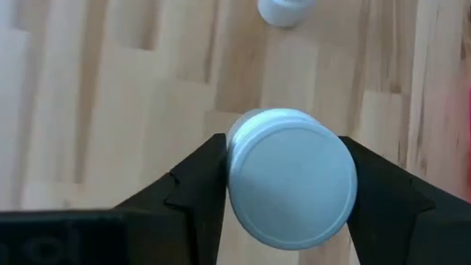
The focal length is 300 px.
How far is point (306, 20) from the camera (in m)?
0.26
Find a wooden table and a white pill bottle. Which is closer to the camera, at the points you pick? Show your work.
Wooden table: at (106, 69), depth ≈ 24.4 cm
White pill bottle: at (291, 177), depth ≈ 8.2 cm
Comparison: 8.2 < 24.4
Closer: white pill bottle
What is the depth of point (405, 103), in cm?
26.4
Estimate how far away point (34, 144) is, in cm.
23.6
